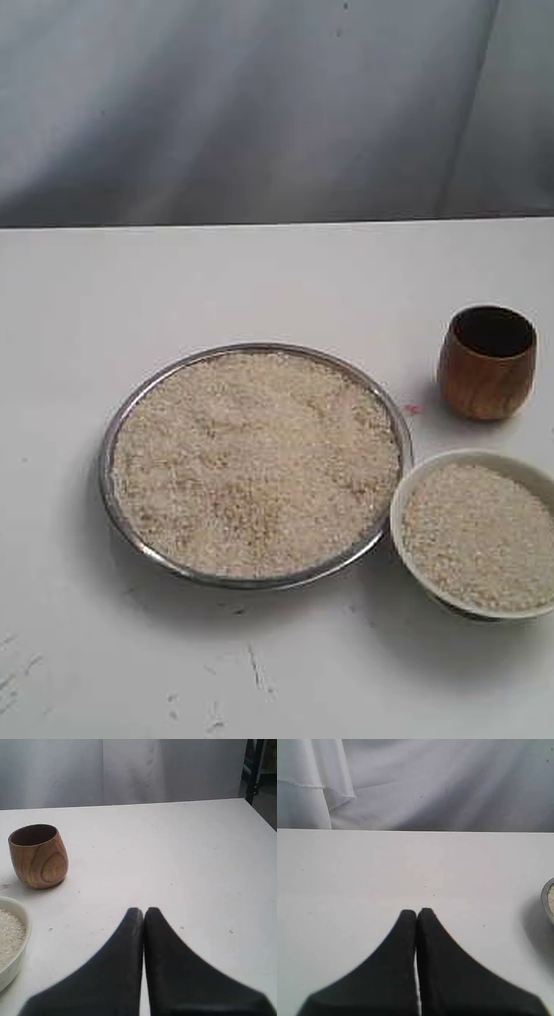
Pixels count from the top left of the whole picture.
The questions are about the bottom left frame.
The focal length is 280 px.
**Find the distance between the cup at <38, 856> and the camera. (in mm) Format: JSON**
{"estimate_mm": 378}

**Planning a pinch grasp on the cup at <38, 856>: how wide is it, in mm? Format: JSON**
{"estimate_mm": 72}

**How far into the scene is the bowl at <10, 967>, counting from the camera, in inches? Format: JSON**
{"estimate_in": 10.0}

